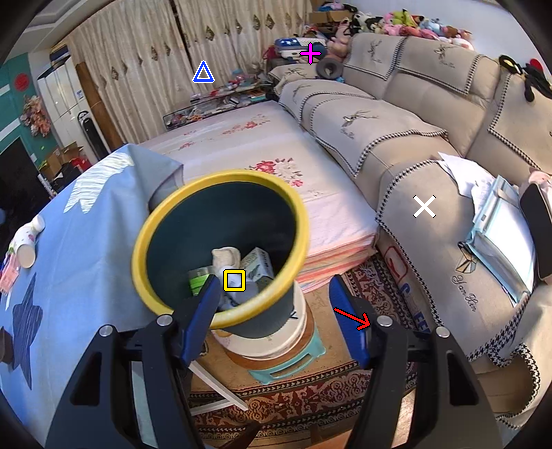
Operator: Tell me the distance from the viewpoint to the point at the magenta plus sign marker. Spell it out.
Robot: One hundred fifty-three centimetres.
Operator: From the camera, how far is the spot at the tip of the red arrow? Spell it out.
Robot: Seven centimetres.
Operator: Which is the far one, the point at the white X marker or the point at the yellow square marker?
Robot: The point at the white X marker.
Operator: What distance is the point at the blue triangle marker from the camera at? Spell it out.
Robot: Two hundred seven centimetres.
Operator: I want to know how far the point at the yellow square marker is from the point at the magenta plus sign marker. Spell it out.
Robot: Two hundred sixteen centimetres.
